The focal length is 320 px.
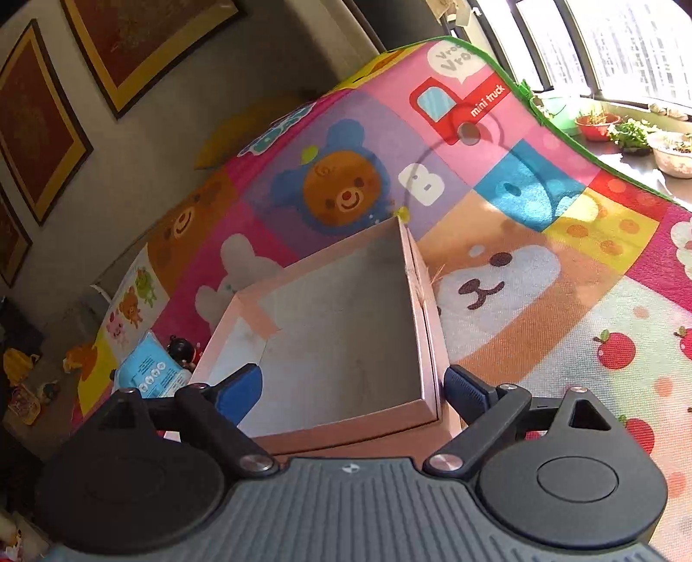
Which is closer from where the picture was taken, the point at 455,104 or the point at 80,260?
the point at 455,104

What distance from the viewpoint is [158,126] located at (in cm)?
100.6

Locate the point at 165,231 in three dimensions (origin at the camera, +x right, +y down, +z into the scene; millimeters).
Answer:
(-287, -95, 437)

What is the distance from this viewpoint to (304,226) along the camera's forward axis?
357 mm

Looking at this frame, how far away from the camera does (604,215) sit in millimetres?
242

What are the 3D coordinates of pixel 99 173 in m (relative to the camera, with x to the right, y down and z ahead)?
(-1.158, -0.548, 1.075)

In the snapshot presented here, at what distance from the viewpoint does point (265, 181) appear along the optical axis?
1.186 ft

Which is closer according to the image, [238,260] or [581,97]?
[238,260]

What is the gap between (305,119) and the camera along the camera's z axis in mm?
360

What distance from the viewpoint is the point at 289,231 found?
0.36 meters

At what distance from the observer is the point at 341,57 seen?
46.8cm

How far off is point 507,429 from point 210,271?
40.2 cm

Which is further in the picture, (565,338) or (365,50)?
(365,50)

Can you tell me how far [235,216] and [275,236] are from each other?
63 millimetres

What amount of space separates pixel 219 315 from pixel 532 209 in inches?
15.73

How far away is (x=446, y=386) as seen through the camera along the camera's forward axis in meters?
0.12

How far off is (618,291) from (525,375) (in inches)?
4.10

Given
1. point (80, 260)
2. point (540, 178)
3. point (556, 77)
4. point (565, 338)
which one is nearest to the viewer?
point (565, 338)

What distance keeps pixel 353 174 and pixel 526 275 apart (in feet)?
0.68

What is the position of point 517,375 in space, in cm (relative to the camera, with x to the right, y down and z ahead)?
(10.5, 5.3, 17.9)

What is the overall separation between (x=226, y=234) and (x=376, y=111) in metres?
0.23

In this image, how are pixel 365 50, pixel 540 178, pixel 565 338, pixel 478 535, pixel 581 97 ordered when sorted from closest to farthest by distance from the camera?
pixel 478 535
pixel 565 338
pixel 540 178
pixel 365 50
pixel 581 97

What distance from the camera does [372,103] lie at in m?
0.32
